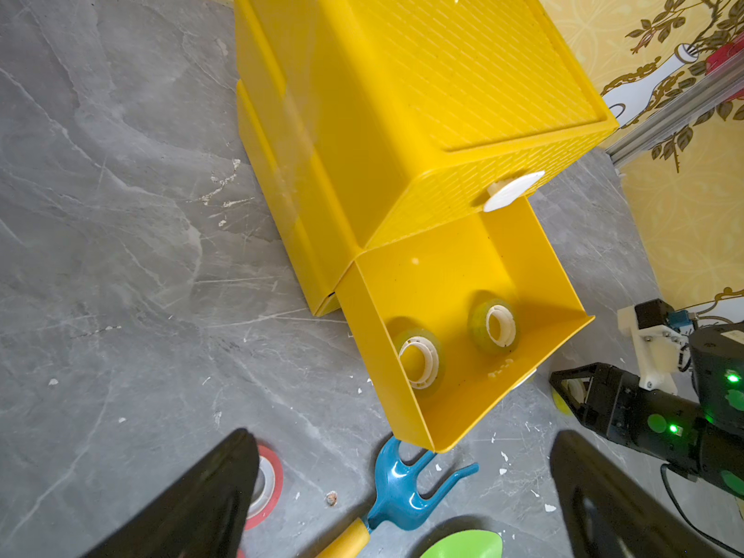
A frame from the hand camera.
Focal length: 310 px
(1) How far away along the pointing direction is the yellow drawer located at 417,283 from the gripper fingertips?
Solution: 18cm
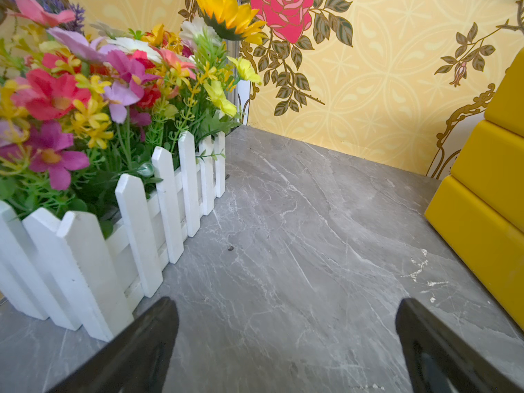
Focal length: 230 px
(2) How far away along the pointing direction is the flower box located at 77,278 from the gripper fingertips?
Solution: 3cm
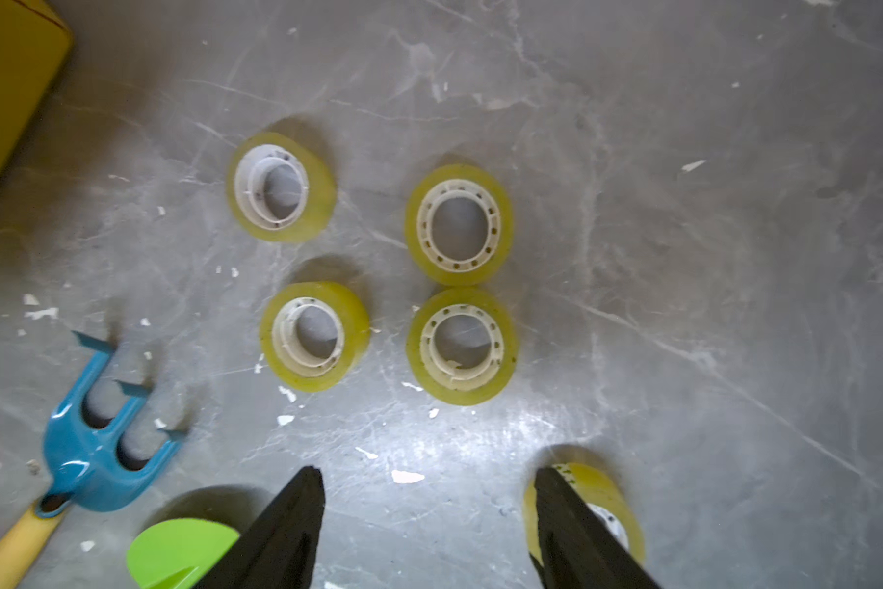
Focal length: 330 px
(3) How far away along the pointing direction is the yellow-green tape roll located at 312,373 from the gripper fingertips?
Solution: 6cm
